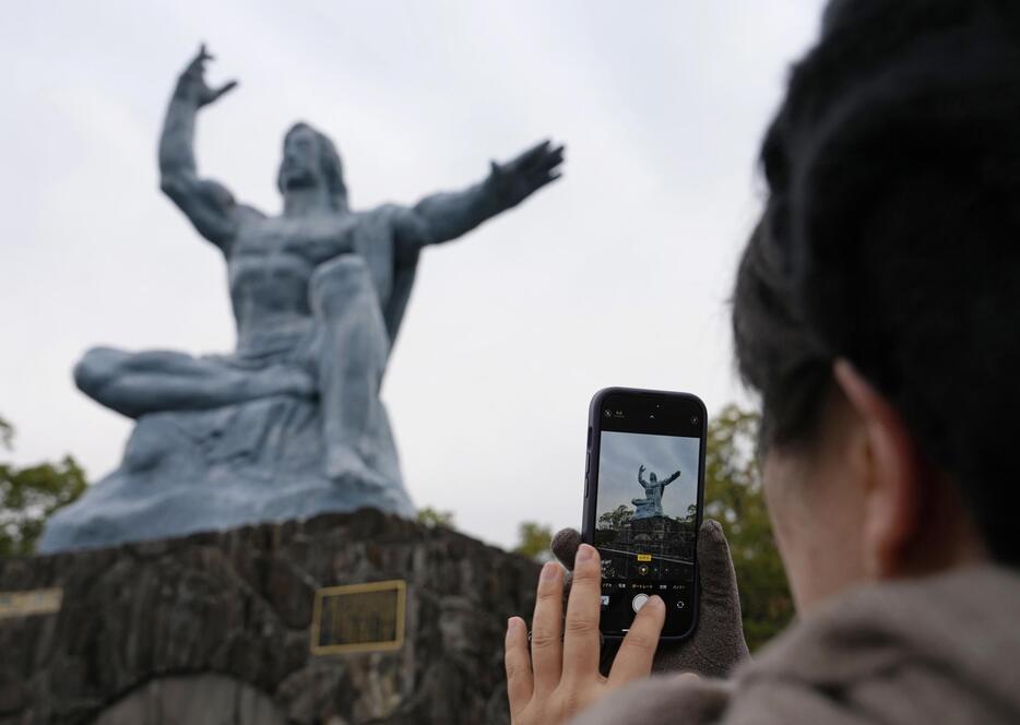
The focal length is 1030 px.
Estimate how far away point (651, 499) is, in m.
0.913
